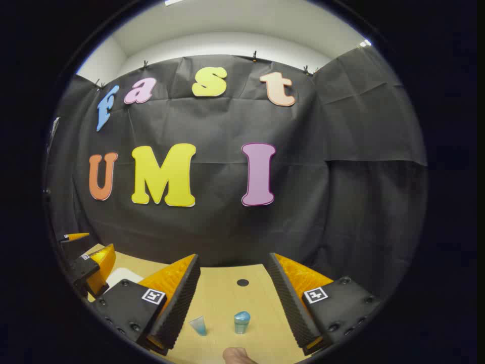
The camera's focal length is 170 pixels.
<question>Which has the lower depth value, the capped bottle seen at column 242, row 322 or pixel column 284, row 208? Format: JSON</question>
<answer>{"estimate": "capped bottle seen at column 242, row 322"}</answer>
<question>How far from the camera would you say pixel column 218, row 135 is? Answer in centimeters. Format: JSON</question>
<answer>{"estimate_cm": 73.1}</answer>
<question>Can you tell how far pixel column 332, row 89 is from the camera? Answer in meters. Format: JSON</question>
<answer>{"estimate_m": 0.742}</answer>
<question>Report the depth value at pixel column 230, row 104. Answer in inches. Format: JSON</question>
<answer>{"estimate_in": 29.2}</answer>
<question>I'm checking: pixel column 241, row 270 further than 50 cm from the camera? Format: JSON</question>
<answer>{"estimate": true}</answer>
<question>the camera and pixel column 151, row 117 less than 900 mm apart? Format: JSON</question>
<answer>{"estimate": true}</answer>
